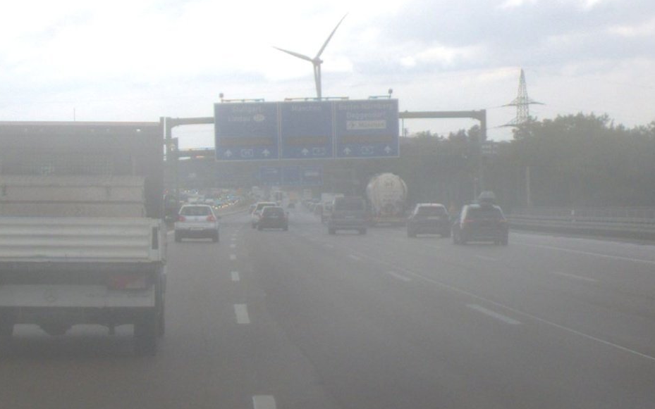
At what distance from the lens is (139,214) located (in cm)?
2087

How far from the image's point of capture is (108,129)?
2354 cm

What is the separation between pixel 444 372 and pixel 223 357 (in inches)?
118

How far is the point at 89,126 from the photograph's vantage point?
23.5 metres

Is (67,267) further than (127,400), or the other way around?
(67,267)

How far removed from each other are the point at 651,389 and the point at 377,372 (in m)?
2.59

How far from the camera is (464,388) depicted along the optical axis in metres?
19.0

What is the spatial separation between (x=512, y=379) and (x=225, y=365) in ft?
9.92

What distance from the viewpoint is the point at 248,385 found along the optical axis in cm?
1942

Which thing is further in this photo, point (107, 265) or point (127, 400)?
point (107, 265)

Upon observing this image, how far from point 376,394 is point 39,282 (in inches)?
243

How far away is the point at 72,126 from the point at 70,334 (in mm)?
2440

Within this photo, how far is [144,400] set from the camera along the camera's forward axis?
58.9 ft

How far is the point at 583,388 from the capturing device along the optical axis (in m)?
19.0

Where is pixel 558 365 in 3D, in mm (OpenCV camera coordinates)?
(2094, 1446, 21936)

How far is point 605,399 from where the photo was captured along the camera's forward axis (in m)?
18.2

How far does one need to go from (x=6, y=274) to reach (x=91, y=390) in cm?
283

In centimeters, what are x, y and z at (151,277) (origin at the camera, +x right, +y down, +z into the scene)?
(-153, 63, 2110)

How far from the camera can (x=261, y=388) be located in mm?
18769

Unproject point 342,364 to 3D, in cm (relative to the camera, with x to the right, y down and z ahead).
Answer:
(13, 143, 2178)
